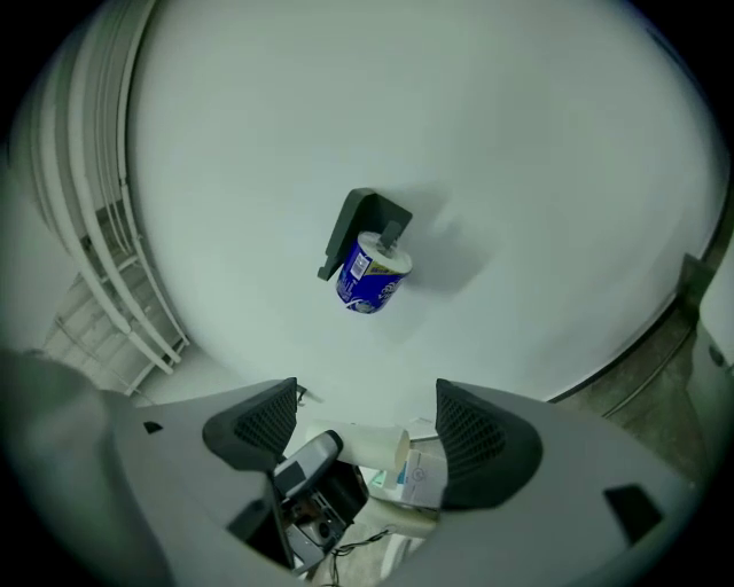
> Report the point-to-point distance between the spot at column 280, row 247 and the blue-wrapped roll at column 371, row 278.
11.8 inches
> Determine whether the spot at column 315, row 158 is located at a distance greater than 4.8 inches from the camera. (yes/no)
yes
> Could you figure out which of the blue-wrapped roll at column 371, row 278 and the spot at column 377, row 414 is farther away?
the spot at column 377, row 414
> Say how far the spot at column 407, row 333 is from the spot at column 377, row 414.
29.8 inches
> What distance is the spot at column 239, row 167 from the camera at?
12.0 inches
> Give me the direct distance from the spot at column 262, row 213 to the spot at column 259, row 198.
1.5 inches
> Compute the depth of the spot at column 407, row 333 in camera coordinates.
17.9 inches
